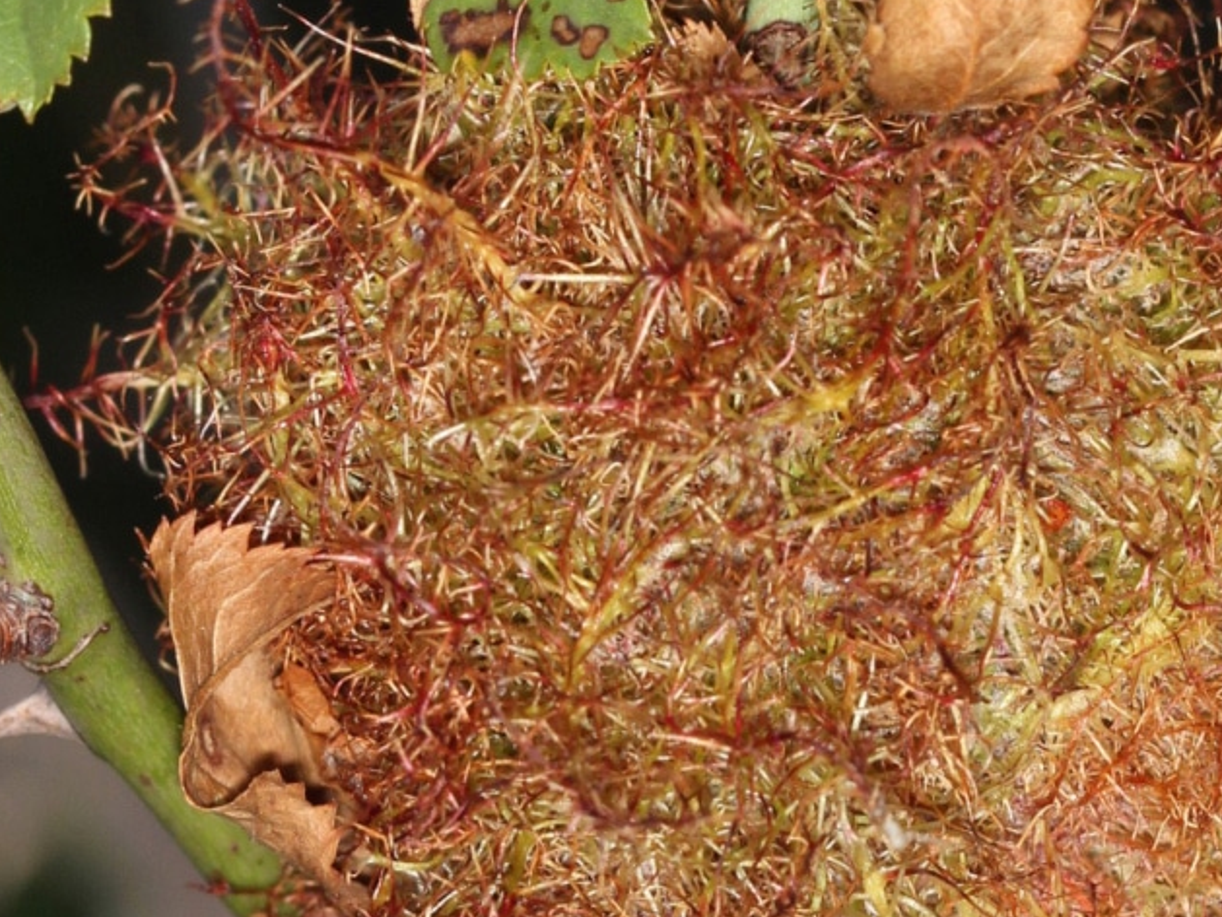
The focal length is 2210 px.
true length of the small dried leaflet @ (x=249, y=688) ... 1.9cm
